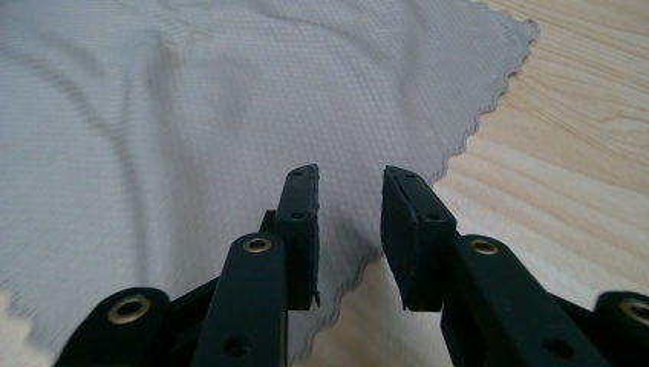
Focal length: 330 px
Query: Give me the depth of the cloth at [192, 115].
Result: About 14.2 cm from the camera.
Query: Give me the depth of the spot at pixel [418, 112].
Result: About 14.6 cm from the camera.
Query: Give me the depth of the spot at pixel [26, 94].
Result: About 14.6 cm from the camera.
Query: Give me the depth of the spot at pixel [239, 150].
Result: About 13.5 cm from the camera.
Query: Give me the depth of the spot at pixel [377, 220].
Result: About 12.2 cm from the camera.
